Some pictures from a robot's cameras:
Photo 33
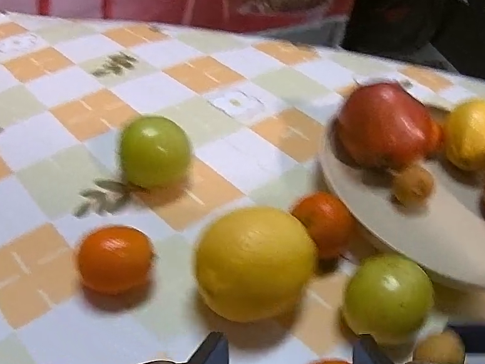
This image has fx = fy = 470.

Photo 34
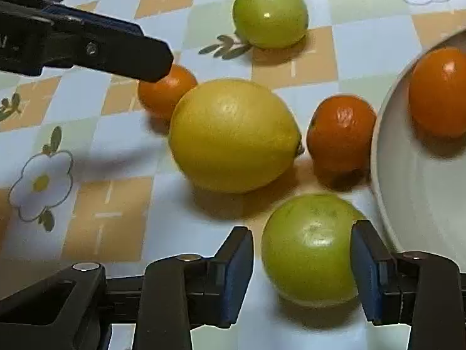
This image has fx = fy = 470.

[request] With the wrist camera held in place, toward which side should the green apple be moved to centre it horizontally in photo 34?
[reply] Left.
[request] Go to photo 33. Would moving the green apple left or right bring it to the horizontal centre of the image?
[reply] Right.
